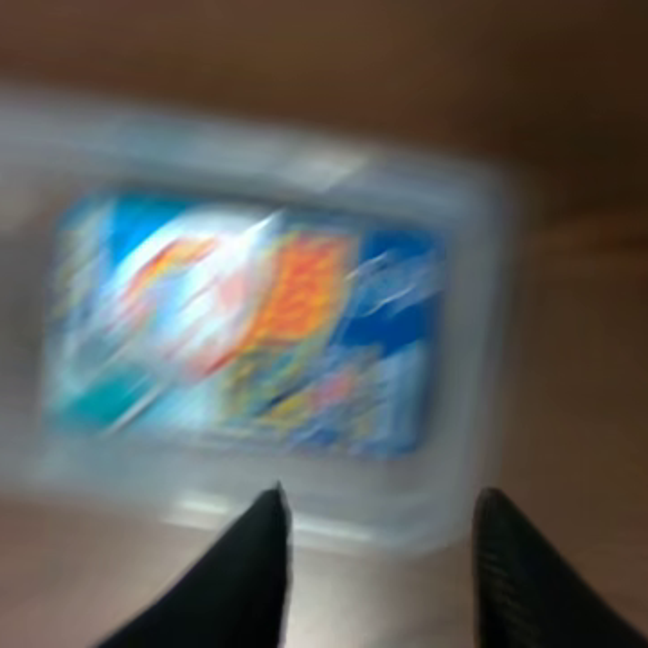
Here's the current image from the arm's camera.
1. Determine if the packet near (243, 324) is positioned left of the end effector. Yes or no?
Yes
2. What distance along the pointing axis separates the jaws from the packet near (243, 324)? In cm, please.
17.7 centimeters
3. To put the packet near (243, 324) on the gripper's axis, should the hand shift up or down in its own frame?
Down
